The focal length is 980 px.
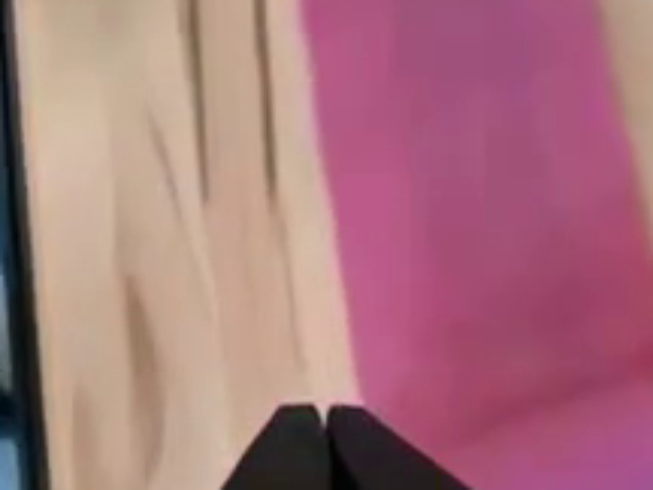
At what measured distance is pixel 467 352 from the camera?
0.29m

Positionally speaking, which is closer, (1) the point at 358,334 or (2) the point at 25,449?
(1) the point at 358,334

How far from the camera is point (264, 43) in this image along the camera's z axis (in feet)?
1.17

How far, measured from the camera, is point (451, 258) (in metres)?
0.30

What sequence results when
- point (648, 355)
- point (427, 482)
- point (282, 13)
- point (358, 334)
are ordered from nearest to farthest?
point (427, 482) < point (648, 355) < point (358, 334) < point (282, 13)

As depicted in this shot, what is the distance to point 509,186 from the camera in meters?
0.29

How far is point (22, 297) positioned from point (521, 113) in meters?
0.23

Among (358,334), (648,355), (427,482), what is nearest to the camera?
(427,482)

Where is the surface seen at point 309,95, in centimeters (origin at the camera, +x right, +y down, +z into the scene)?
(-0.6, -5.1, 34.0)

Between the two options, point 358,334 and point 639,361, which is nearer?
point 639,361

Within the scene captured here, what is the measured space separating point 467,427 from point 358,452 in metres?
0.20

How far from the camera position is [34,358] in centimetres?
39.7

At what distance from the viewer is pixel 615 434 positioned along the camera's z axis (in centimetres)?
26.5

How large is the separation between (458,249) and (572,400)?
0.06 metres

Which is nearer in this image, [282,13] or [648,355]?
[648,355]

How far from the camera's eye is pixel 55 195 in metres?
0.41

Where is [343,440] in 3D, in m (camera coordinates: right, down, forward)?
(0.001, 0.018, 0.092)

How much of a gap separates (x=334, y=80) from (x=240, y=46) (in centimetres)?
4.6

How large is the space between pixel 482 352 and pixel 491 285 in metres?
0.02

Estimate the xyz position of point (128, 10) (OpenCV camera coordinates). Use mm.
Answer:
(-81, -95, 398)

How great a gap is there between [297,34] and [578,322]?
142mm

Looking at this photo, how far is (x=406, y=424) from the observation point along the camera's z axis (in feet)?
0.98

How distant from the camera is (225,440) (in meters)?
0.34
